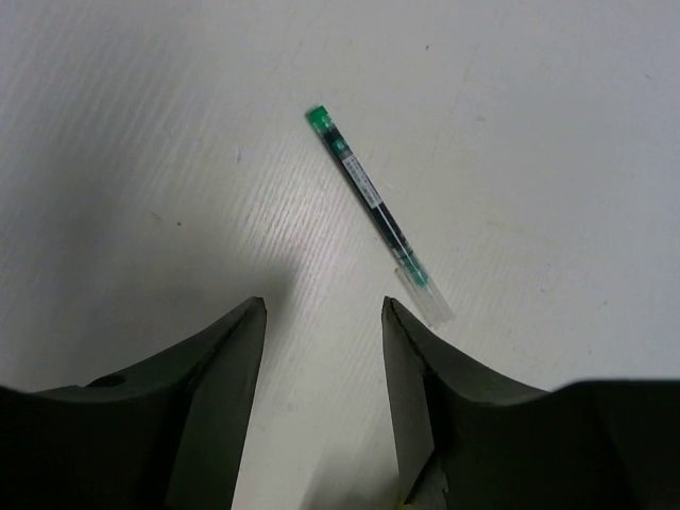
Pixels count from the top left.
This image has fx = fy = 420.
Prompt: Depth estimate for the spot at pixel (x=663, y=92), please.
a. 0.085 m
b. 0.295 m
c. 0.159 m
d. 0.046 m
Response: b.

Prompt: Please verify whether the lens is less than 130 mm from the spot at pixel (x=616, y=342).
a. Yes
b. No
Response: b.

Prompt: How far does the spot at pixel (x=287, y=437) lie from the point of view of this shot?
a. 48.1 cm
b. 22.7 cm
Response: b.

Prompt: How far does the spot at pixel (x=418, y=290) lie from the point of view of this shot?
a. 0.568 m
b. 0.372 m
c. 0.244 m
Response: c.

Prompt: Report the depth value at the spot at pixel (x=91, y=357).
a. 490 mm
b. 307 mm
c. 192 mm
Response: c.

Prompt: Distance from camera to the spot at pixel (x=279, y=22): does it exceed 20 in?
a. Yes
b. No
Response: b.

